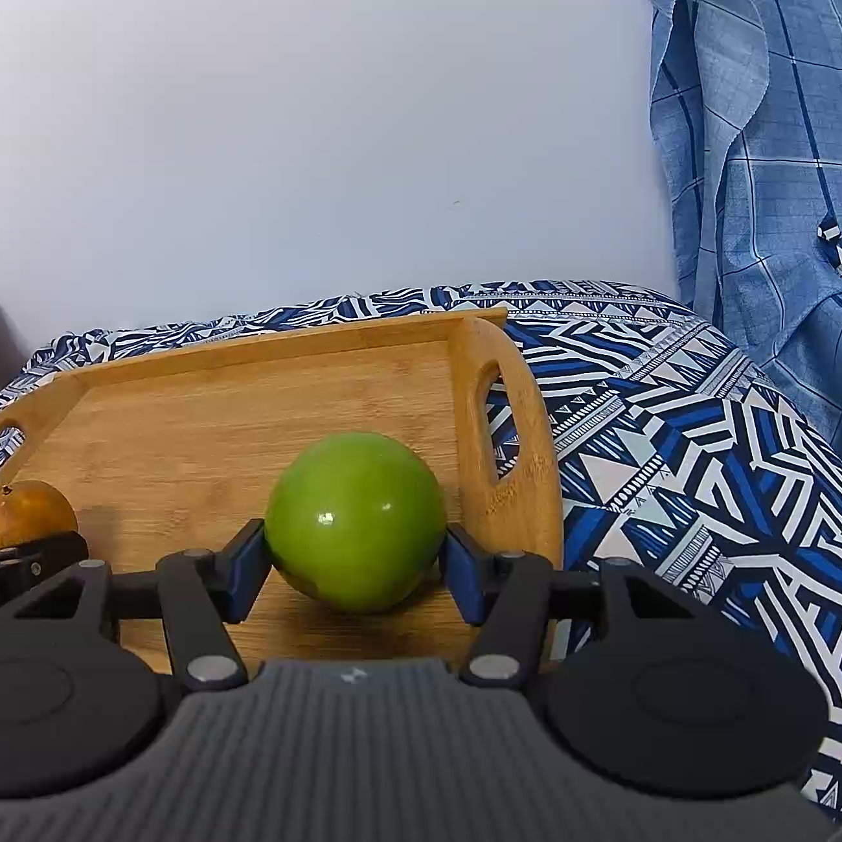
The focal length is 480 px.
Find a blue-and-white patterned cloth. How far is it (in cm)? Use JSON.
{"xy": [686, 441], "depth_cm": 21.7}
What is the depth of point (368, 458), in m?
0.124
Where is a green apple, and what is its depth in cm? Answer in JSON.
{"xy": [355, 522], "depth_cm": 11.5}
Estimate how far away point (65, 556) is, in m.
0.168
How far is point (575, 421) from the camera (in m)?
0.245
